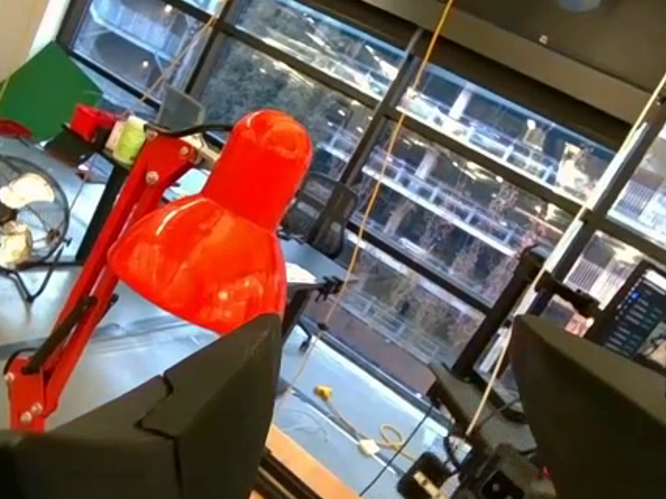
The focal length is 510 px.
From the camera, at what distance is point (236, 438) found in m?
0.079

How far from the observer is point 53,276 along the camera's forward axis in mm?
2824

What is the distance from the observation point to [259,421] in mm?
92

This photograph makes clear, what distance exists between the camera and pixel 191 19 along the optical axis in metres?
4.591

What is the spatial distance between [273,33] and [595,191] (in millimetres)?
2854

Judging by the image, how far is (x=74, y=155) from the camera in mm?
2626

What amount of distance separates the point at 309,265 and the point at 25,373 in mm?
2118

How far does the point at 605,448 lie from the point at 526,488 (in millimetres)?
606

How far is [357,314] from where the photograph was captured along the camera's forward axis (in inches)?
154.79

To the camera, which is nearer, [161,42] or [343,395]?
[343,395]

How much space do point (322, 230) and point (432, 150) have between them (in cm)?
103.0

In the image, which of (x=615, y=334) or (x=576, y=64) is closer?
(x=615, y=334)

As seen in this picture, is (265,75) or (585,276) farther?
(265,75)

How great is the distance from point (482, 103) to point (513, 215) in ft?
2.751

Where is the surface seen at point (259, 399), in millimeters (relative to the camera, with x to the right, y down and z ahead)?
(-13, 27, 90)

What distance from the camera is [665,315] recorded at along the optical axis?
1047mm

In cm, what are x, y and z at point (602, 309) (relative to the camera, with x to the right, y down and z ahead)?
(55.9, 12.4, 102.6)

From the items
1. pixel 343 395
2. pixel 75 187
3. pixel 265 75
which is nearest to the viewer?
pixel 343 395

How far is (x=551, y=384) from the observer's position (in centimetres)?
8.7

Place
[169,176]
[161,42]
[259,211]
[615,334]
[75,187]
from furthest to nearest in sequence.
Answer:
[161,42] → [75,187] → [615,334] → [169,176] → [259,211]

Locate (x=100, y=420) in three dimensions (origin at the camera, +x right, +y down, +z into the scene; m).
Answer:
(-0.029, 0.021, 0.063)

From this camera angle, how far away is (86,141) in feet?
8.405

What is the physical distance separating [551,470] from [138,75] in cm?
536.9
